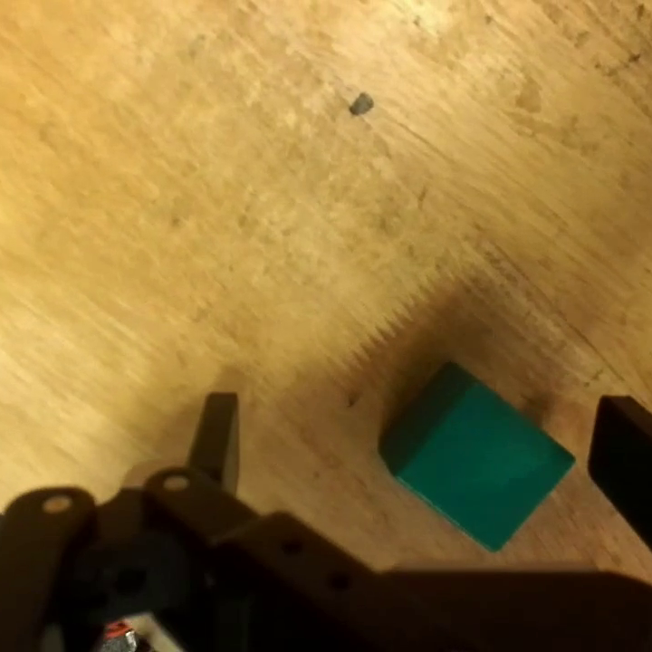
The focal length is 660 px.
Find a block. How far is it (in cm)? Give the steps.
Position in the image: (483, 462)
Edges: (406, 403), (535, 507)
Span in the image = √((535 − 406)² + (507 − 403)²) = 166 px
Real span ≈ 4.1 cm
Distance from the camera = focal length × real span / span in the image = 660 × 4.1 / 166 = 16.3 cm
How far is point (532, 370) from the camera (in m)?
0.184
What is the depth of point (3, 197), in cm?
17.3
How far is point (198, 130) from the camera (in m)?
0.172
